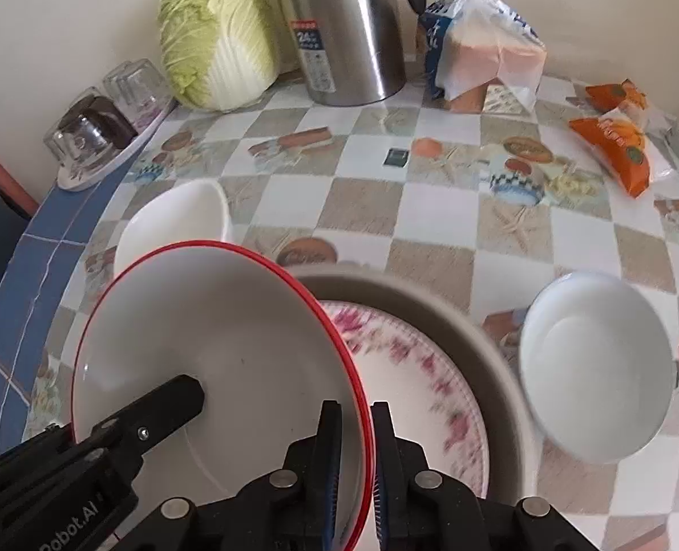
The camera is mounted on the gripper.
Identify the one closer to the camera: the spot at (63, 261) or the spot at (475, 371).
The spot at (475, 371)
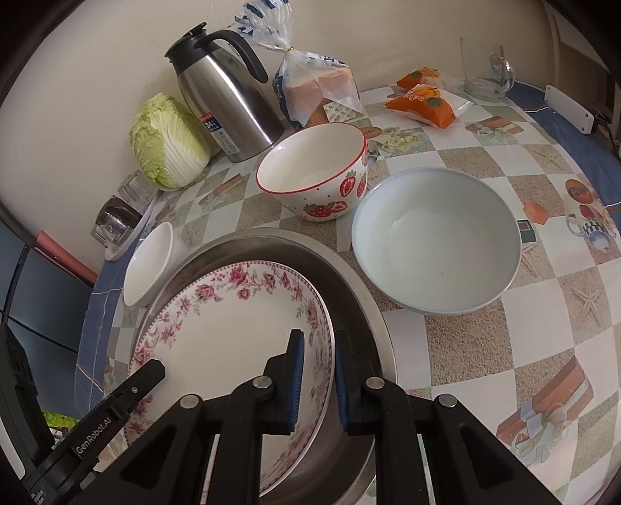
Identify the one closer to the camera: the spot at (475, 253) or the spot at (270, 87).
The spot at (475, 253)
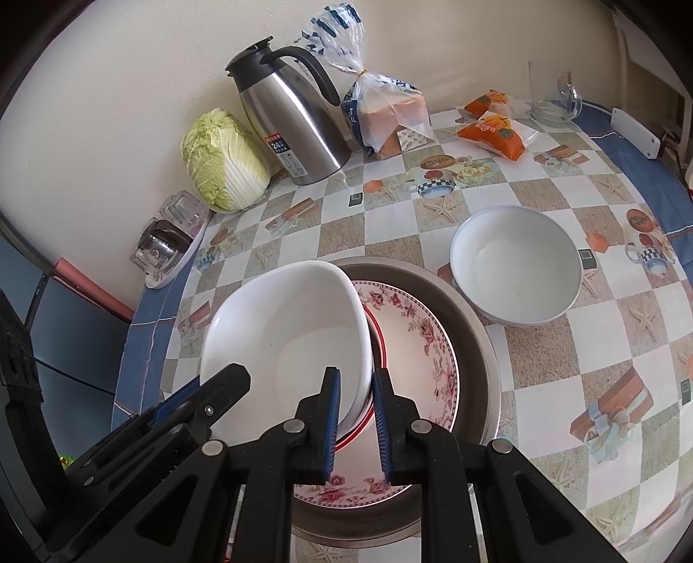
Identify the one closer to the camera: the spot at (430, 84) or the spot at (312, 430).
The spot at (312, 430)
